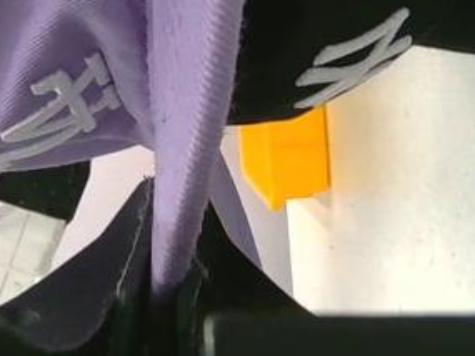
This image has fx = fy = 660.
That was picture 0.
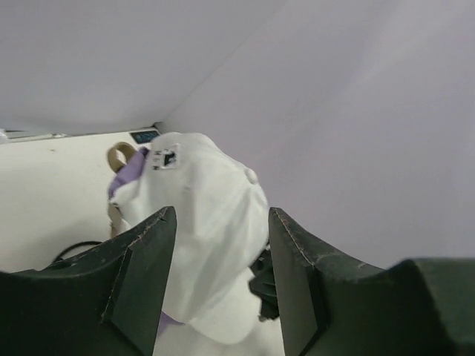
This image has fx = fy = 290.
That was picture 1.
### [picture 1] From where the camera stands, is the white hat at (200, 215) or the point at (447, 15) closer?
white hat at (200, 215)

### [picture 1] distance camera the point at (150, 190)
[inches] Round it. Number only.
10

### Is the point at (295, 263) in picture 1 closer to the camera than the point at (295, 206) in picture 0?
Yes.

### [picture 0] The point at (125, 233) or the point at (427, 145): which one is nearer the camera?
point at (125, 233)

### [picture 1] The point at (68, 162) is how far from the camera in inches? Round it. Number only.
19

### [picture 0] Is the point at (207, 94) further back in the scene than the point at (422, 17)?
No.

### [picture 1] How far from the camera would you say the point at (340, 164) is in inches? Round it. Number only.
27

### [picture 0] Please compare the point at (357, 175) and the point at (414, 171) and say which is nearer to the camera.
point at (414, 171)

